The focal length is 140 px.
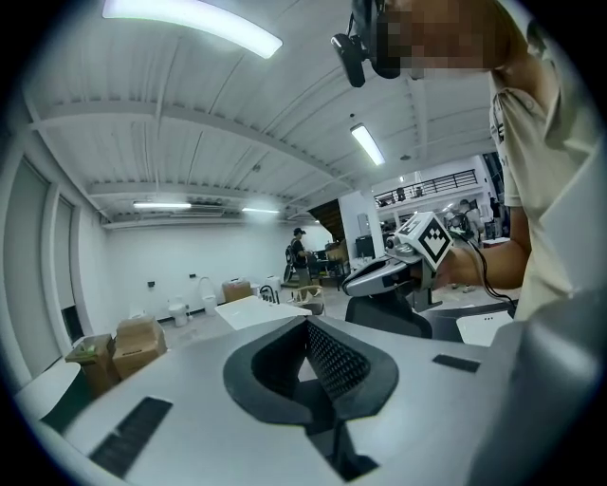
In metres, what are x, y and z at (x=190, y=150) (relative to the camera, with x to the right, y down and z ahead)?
(-1.759, -1.482, 1.642)

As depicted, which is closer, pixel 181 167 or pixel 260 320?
pixel 260 320

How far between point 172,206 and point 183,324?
8.872 feet

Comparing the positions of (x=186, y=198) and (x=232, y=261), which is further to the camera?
(x=232, y=261)

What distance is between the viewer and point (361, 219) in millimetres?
4813

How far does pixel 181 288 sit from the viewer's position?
3.07 metres

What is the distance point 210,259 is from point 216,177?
2.32 m

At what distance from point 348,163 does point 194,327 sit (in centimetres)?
455.6

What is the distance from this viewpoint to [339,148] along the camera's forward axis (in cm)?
227.9

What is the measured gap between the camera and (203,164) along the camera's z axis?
6.940ft

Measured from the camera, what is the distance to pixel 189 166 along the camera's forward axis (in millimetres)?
2016

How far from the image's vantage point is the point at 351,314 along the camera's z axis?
0.79 meters

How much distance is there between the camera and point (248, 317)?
1412mm

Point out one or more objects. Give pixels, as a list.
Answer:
- person (297, 249)

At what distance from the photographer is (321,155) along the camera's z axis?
247.6cm

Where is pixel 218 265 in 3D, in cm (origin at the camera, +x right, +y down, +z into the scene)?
(-253.0, 60.7, 391.6)

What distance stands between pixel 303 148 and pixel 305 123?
0.58 metres

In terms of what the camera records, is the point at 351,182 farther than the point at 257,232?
No
